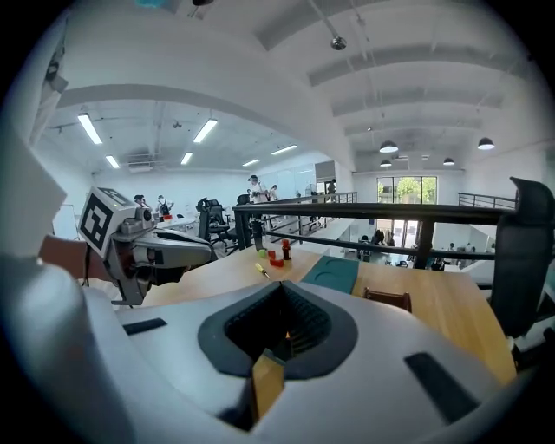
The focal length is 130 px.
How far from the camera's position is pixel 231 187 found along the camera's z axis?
19.769 ft

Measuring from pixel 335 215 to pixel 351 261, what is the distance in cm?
32.5

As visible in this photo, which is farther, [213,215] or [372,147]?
[372,147]

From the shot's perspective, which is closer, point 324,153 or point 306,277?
point 306,277

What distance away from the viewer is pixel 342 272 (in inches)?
15.58

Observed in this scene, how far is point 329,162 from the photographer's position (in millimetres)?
4890

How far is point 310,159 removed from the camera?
16.781ft

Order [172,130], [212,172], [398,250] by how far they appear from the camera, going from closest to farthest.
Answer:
[398,250], [172,130], [212,172]

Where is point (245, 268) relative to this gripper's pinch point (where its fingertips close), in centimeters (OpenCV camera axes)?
(-17.1, 20.6, 51.0)

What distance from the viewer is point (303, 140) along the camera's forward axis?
2433 mm

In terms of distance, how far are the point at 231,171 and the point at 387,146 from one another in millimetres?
6256

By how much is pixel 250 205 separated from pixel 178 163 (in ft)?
18.323

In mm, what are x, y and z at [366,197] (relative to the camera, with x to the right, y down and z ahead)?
(4190, -962, 5724)

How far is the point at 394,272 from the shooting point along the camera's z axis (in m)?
0.422

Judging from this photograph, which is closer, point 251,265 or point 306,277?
point 306,277

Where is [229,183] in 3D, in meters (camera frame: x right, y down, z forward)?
(-2.546, -1.640, 6.033)

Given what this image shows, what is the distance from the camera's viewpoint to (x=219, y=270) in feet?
1.974

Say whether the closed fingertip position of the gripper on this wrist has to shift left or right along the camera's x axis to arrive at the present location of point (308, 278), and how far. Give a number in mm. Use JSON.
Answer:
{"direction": "right", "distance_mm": 94}

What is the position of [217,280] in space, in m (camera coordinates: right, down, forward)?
(-0.286, 0.285, 0.514)

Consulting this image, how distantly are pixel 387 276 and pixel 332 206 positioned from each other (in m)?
0.447

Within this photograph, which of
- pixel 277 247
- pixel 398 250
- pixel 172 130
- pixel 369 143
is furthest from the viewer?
pixel 369 143

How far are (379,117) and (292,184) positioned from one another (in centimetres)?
412.0

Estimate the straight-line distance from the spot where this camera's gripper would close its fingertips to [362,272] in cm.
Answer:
54.1

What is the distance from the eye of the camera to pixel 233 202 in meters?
5.936

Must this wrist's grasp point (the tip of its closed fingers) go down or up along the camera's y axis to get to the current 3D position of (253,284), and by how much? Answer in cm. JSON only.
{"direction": "down", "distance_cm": 22.1}

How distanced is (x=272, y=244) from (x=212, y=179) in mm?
6047

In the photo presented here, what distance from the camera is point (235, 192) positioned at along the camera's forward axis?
19.702 ft
